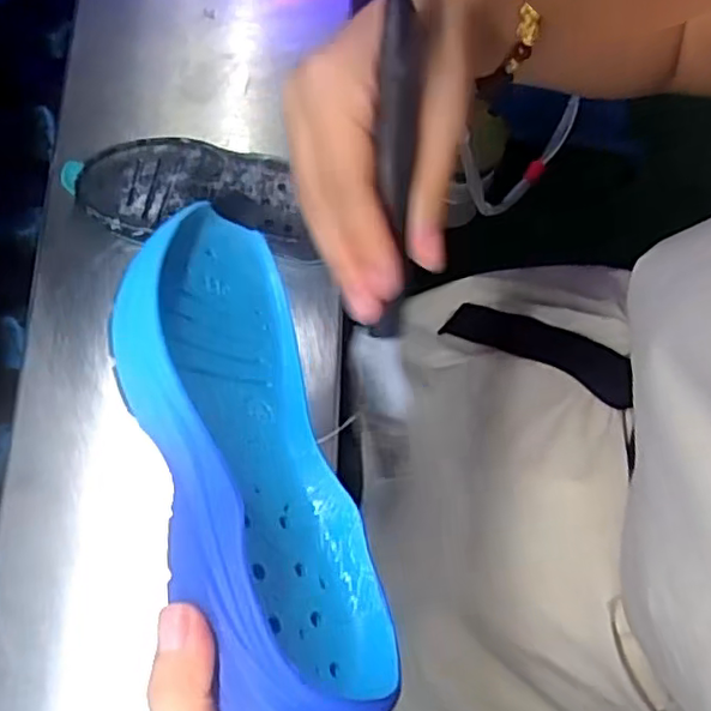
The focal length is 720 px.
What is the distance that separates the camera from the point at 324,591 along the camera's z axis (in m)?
0.27

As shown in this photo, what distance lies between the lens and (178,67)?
614 mm

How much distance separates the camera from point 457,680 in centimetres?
47.0

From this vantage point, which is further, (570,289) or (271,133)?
(271,133)

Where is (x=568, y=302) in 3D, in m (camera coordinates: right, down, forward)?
(0.140, -0.035, 0.470)

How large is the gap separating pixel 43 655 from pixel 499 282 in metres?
0.42

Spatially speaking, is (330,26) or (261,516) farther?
(330,26)

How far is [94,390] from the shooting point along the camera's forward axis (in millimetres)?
541

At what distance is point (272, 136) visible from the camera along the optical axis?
1.946 ft

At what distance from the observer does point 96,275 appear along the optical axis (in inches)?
21.90

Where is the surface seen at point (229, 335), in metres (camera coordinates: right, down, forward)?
(-0.057, -0.009, 0.325)

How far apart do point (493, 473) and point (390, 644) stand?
0.19m

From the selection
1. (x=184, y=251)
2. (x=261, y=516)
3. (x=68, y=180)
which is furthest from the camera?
(x=68, y=180)

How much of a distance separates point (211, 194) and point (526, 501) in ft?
1.09

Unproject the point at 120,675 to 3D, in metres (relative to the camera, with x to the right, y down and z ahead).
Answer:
(-0.161, 0.220, 0.496)

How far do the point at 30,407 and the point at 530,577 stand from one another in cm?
38.1

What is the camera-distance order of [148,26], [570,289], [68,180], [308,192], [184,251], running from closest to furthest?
[308,192], [184,251], [570,289], [68,180], [148,26]

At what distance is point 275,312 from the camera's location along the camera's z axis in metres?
0.35

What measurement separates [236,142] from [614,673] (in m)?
0.47

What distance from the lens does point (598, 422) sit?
397mm

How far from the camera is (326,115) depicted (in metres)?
0.23

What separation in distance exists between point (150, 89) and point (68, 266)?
0.556ft

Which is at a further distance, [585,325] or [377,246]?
[585,325]
